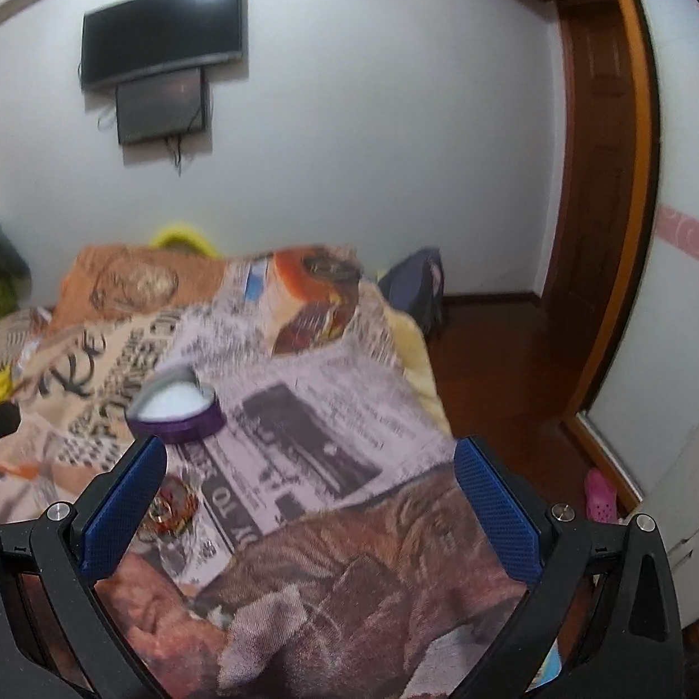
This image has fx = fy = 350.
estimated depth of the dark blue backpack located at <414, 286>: 144.9cm
